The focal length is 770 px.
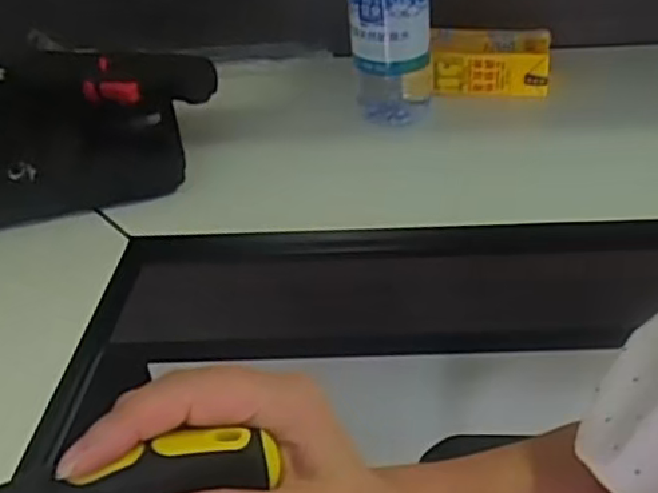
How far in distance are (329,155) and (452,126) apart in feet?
0.343

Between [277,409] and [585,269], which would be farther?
[585,269]

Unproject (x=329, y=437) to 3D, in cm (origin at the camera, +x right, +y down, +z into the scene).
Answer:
(0.0, 6.5, 26.2)

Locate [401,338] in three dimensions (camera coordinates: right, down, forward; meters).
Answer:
(0.059, 0.075, 0.617)

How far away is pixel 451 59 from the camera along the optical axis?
643mm

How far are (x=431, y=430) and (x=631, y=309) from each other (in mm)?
202

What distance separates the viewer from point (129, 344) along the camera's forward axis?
63.4 centimetres

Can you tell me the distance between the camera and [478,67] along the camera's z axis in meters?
0.640

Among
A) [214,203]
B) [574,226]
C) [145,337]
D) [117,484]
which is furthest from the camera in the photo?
[145,337]

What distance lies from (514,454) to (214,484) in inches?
7.41

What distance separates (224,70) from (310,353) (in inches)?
11.05

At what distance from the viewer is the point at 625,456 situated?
313 mm

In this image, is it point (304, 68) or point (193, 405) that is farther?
point (304, 68)

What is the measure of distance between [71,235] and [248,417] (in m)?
0.335

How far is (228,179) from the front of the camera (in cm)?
58.2

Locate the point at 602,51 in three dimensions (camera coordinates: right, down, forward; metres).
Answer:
(0.260, -0.186, 0.712)

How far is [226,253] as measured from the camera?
54.3cm

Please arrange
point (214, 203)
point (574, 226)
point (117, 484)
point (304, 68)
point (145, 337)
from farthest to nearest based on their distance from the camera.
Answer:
point (304, 68) > point (145, 337) > point (214, 203) > point (574, 226) > point (117, 484)

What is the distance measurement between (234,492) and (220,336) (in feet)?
1.274

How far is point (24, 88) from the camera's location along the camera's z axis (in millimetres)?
660

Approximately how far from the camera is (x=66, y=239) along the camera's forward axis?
1.790 ft

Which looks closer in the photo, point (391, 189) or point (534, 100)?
point (391, 189)

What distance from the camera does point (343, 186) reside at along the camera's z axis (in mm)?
552
